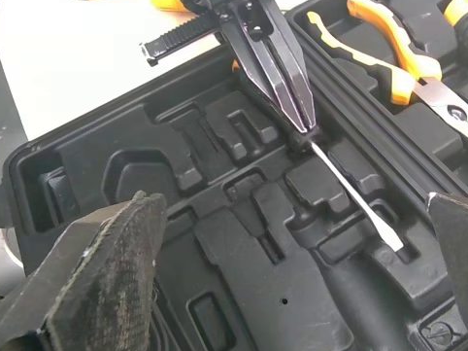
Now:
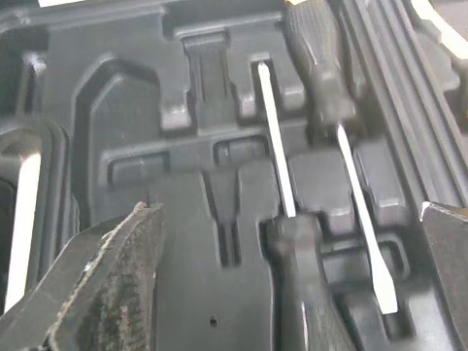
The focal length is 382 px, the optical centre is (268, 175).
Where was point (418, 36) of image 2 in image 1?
[337, 60]
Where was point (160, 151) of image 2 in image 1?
[183, 207]
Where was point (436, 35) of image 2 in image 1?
[348, 55]
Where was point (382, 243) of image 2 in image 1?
[373, 207]
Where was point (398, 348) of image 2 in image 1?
[413, 265]
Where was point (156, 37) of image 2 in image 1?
[147, 125]
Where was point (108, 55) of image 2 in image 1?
[115, 151]
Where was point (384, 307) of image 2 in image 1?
[394, 247]
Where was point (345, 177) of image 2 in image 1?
[330, 173]
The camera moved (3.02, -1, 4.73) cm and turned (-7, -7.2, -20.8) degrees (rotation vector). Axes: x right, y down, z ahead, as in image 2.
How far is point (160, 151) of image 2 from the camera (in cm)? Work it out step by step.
In image 1: (183, 207)
Lens distortion: small
Without the rotation = (183, 207) rotated by (7, 7.2, 20.8) degrees = (234, 138)
Shift in x = 234 − 160 = 74 px
Pixels from centre = 234 − 268 = -34 px
Depth = (focal length × move right − pixels from centre × move ahead) ÷ shift = (382 × 3.02 − (-34) × 4.73) ÷ 74 = (1153.64 − (-160.82)) ÷ 74 = 1314.46 ÷ 74 = 17.8 cm
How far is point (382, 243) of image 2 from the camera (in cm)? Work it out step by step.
In image 1: (373, 207)
Lens distortion: small
Without the rotation = (373, 207) rotated by (7, 7.2, 20.8) degrees = (414, 207)
Shift in y = 207 − 243 = -36 px
Pixels from centre = 207 − 175 = 32 px
Depth = (focal length × move down − pixels from centre × move ahead) ÷ shift = (382 × (-1) − 32 × 4.73) ÷ (-36) = (-382 − 151.36) ÷ (-36) = -533.36 ÷ (-36) = 14.8 cm
